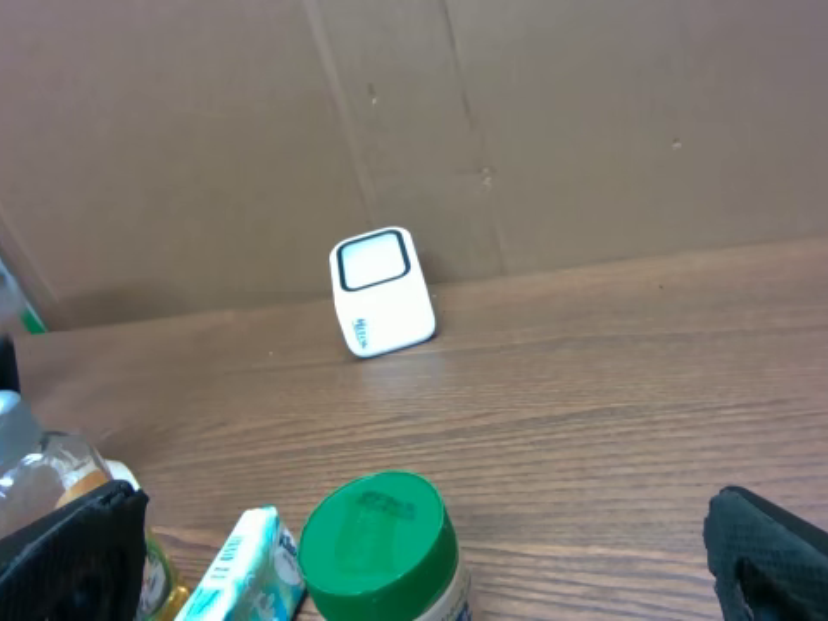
(1) Tell me the along-axis distance from the gripper's tips to the green screw lid @ <378, 542>. No need to be exact. Answer in a sentence.
Solution: I'd say 4 inches.
(2) Estimate how far the green screw lid @ <378, 542> sits to the left or right of the gripper tips. No need to be exact. Tell me briefly.
Solution: Just about 1 inch left.
(3) Is the green screw lid @ <378, 542> higher or lower than the gripper's aim point in the wrist camera, and by what distance? No need to be exact. Tell me briefly.
Solution: Roughly 4 inches down.
